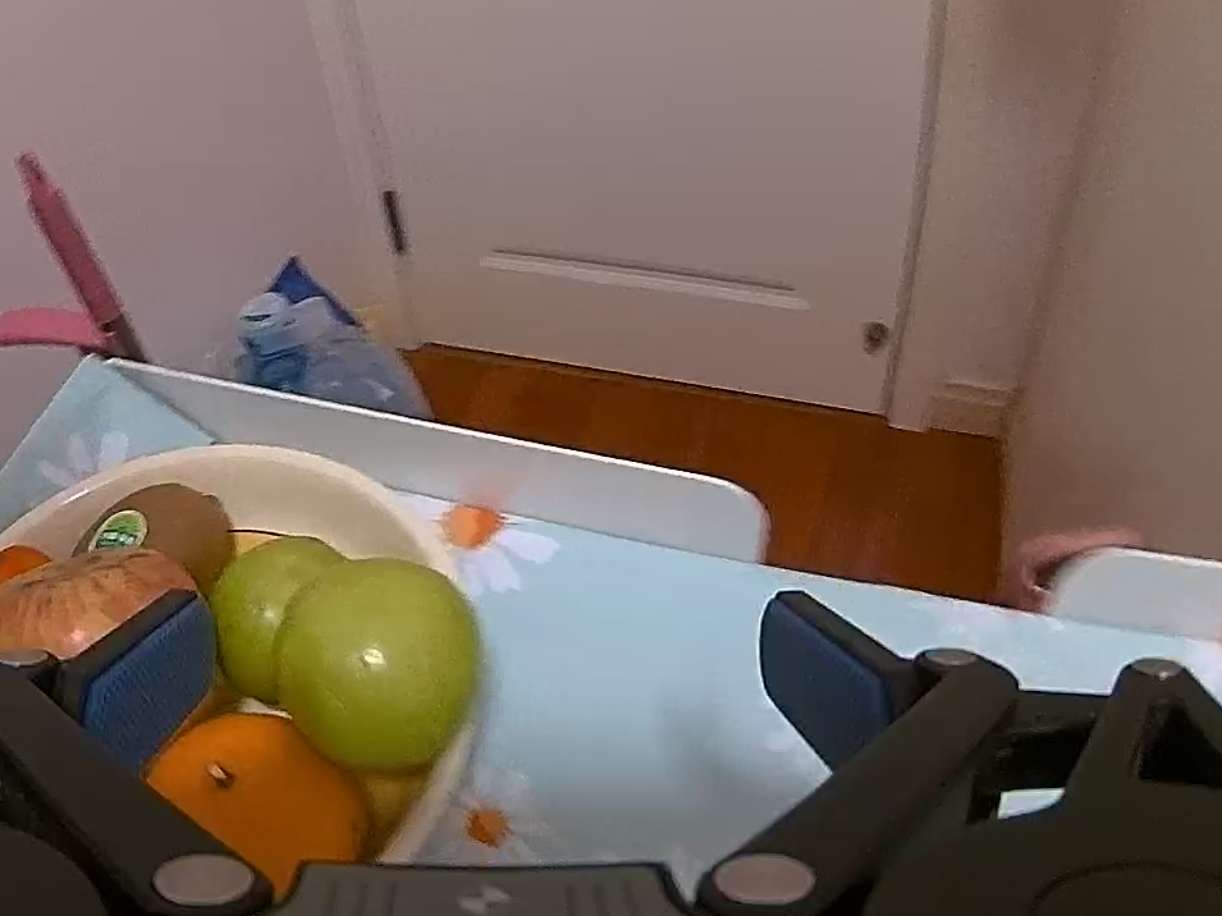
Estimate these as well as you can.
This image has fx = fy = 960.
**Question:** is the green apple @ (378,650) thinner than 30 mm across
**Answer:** No

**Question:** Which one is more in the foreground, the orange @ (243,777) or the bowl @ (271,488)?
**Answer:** The orange

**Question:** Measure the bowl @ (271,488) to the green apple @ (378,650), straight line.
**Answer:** Approximately 12.7 cm

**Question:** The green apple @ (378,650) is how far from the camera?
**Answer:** Approximately 22.6 cm

